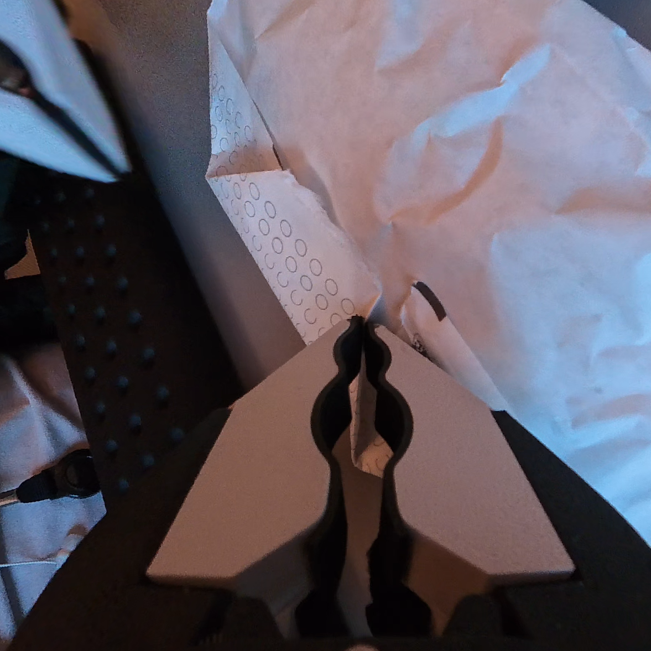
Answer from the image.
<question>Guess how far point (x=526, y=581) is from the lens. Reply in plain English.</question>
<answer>Depth: 2.3 inches.</answer>
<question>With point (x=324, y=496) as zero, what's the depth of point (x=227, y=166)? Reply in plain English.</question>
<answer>Roughly 5.0 inches.</answer>
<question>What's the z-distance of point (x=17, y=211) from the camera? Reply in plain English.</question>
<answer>12.6 inches.</answer>
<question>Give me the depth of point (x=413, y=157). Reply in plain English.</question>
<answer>About 4.7 inches from the camera.</answer>
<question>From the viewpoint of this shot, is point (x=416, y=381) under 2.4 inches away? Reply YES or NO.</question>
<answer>NO</answer>
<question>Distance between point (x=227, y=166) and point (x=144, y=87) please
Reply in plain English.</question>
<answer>My estimate is 4.7 inches.</answer>
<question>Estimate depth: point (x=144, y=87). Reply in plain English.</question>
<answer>Close to 11.0 inches.</answer>
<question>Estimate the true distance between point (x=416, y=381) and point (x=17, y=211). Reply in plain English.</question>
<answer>approx 12.5 inches</answer>
